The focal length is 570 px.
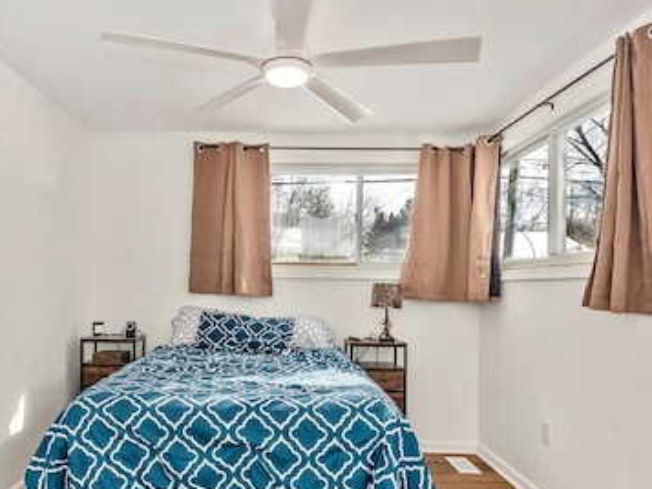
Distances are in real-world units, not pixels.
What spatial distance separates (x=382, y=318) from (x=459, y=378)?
0.72 m

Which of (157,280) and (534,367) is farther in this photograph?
(157,280)

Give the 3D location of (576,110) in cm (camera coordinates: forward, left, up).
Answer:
(324, -126, 67)

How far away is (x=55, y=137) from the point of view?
3.57m

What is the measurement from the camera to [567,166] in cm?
345

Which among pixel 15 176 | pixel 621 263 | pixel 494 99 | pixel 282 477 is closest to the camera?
pixel 282 477

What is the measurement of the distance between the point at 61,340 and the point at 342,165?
7.92 ft

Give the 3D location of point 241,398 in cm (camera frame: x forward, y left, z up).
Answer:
(215, 33, -61)

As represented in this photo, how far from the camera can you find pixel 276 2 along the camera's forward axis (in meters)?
1.95

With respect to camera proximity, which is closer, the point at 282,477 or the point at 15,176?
the point at 282,477

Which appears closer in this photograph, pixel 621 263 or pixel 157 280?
pixel 621 263

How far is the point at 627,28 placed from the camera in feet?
9.18

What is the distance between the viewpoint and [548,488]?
10.3 ft

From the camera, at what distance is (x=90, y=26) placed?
2.52 meters

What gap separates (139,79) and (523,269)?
2.55m

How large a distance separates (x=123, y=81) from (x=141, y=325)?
181 centimetres

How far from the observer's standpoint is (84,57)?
2.85 meters

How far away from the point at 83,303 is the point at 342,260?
1996 millimetres

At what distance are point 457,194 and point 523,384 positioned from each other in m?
1.43

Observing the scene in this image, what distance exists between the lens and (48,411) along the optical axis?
11.0ft

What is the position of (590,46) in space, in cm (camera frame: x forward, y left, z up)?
(302, -122, 91)

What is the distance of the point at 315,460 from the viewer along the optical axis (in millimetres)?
2060

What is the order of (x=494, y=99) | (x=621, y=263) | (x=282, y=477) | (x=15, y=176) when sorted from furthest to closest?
(x=494, y=99), (x=15, y=176), (x=621, y=263), (x=282, y=477)
